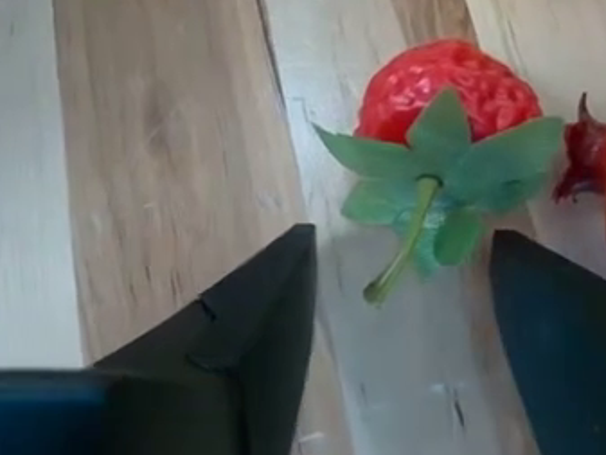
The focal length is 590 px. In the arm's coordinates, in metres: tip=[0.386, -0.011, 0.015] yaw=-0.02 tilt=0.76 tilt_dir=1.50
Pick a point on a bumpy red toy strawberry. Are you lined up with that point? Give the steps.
Bumpy red toy strawberry: pixel (450, 148)
Going straight down, the gripper lands at: (409, 265)
Error right in the picture ~ 0.003 m
Error up in the picture ~ 0.011 m
Picture right, in the arm's axes = (cos(yaw), sin(yaw)) = (cos(-0.02), sin(-0.02)) = (1.000, -0.020)
Picture up, in the arm's axes = (-sin(yaw), cos(yaw)) = (0.020, 1.000)
Move = error right * picture right + error up * picture up = 0.003 * (1.000, -0.020) + 0.011 * (0.020, 1.000) = (0.003, 0.011) m
Target = tip + move = (0.386, -0.011) + (0.003, 0.011) = (0.389, 0.000) m
Length of the move = sqrt(0.003**2 + 0.011**2) = 0.011 m
Lined up (within 0.02 m)? 0.011 < 0.02, so yes
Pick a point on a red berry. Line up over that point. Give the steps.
Red berry: pixel (446, 62)
Going straight down, the gripper lands at: (409, 265)
Error right in the picture ~ 0.002 m
Error up in the picture ~ 0.025 m
Picture right, in the arm's axes = (cos(yaw), sin(yaw)) = (cos(-0.02), sin(-0.02)) = (1.000, -0.020)
Picture up, in the arm's axes = (-sin(yaw), cos(yaw)) = (0.020, 1.000)
Move = error right * picture right + error up * picture up = 0.002 * (1.000, -0.020) + 0.025 * (0.020, 1.000) = (0.003, 0.025) m
Target = tip + move = (0.386, -0.011) + (0.003, 0.025) = (0.389, 0.014) m
Length of the move = sqrt(0.003**2 + 0.025**2) = 0.025 m
Lined up already (within 0.02 m)? 0.025 >= 0.02, so no
